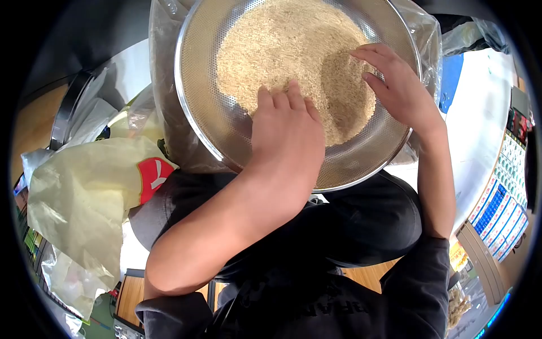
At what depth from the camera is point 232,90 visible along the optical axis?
0.251m

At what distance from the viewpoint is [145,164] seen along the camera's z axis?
16.6cm

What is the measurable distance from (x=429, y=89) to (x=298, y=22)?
0.951 ft

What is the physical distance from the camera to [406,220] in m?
0.192

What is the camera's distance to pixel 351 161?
0.253m

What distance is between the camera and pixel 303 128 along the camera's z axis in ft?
0.551

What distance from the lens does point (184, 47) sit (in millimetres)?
150

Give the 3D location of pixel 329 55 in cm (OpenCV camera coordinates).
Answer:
(9.7, -20.0, 24.4)

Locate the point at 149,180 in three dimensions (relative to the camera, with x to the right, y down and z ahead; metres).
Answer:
(-0.147, 0.012, 0.163)

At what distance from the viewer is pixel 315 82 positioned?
10.09 inches

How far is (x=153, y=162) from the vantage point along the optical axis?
0.180m

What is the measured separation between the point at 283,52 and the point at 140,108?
347mm

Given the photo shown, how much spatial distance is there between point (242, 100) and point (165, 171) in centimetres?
16.3

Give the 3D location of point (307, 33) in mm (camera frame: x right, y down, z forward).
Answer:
(53, -217, 208)

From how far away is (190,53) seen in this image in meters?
0.165

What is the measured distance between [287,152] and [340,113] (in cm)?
19.2
